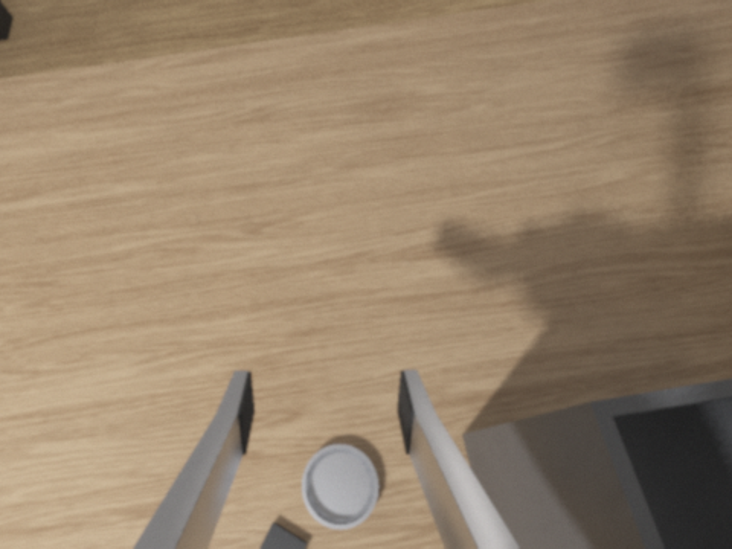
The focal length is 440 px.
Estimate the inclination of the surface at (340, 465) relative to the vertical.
~90°
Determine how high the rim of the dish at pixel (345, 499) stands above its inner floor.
~8mm
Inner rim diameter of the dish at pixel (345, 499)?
~47mm
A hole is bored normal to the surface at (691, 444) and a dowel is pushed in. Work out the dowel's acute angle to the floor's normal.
~0°
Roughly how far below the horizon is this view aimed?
~67°
